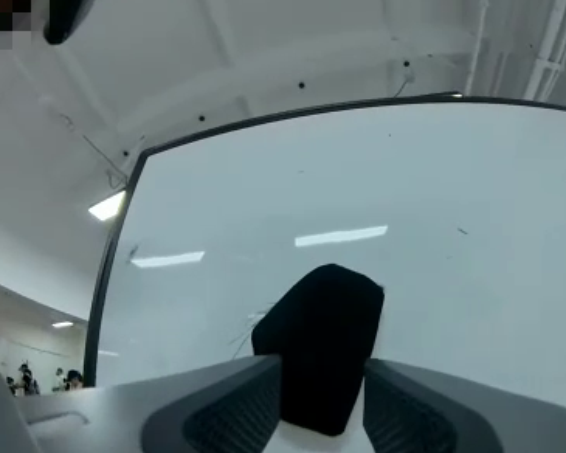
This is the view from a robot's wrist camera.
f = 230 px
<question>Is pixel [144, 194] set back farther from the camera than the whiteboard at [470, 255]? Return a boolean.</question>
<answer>True</answer>
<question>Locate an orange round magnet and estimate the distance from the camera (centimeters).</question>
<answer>Not found</answer>
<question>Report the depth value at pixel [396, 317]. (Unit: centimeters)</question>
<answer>Approximately 18 centimeters</answer>
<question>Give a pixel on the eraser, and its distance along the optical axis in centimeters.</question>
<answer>[326, 331], 14 centimeters</answer>
